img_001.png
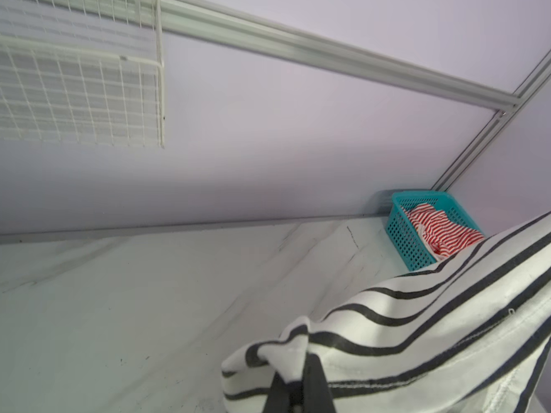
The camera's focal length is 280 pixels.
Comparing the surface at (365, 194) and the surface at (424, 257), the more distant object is the surface at (365, 194).
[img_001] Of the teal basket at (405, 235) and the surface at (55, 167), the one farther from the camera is the teal basket at (405, 235).
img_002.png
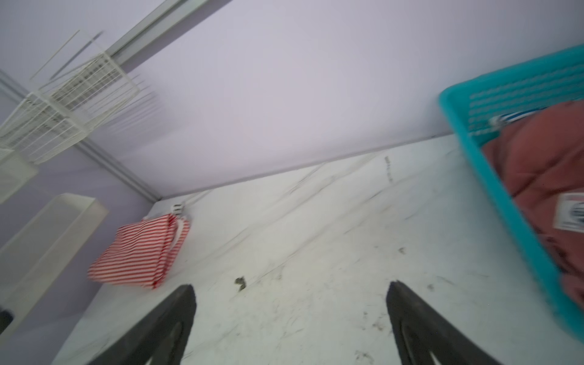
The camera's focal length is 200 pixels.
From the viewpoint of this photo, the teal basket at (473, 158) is 250 millimetres away.
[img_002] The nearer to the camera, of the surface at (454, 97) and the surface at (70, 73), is the surface at (454, 97).
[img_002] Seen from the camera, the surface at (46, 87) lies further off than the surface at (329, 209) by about 96 millimetres.
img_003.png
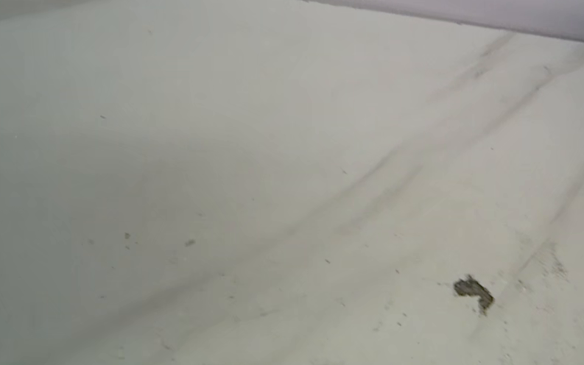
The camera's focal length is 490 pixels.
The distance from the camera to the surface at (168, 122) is 356 millimetres.
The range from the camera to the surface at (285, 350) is 299 millimetres.
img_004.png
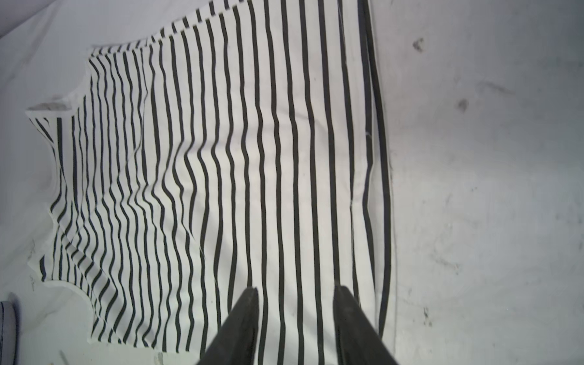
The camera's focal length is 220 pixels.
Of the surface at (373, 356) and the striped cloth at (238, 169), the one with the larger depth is the striped cloth at (238, 169).
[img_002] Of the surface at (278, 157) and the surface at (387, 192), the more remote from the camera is the surface at (278, 157).
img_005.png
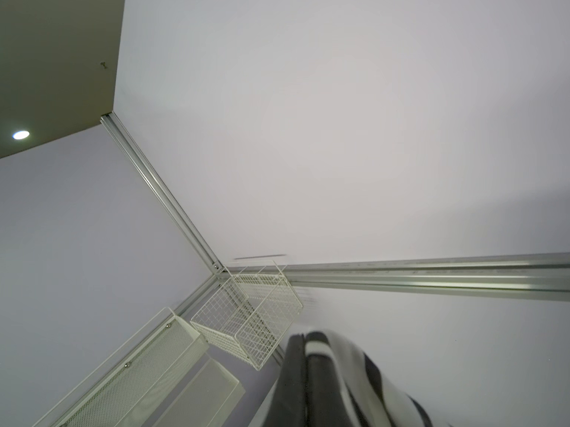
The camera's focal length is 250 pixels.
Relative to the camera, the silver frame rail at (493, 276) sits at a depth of 257 millimetres.
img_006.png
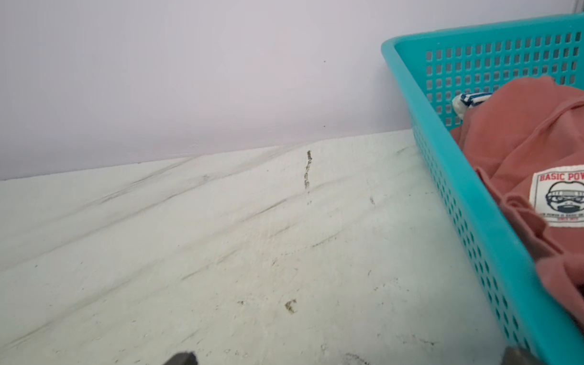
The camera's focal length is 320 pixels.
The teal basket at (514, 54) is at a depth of 308 millimetres.
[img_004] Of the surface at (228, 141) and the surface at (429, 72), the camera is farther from the surface at (228, 141).
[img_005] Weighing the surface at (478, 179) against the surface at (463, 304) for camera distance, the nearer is the surface at (478, 179).
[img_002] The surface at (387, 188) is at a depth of 398 millimetres.
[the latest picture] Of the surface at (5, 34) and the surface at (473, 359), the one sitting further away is the surface at (5, 34).
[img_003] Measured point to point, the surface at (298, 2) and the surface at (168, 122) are 174 millimetres apart.
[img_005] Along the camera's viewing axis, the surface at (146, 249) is 765 millimetres out.
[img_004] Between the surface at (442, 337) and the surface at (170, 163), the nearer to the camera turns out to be the surface at (442, 337).
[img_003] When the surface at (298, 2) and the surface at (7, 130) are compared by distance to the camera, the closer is the surface at (7, 130).
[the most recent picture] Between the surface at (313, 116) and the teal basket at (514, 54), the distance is 241 millimetres.
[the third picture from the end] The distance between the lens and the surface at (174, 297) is 278 millimetres.
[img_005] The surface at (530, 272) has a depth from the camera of 234 millimetres.
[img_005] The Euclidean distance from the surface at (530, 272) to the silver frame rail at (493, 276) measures 32 millimetres.
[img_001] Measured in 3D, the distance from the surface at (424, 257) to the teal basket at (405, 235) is 75 millimetres.
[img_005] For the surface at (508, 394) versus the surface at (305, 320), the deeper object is the surface at (305, 320).
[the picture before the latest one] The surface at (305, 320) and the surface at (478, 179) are 538 millimetres apart.
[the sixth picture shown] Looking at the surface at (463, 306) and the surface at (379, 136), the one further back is the surface at (379, 136).
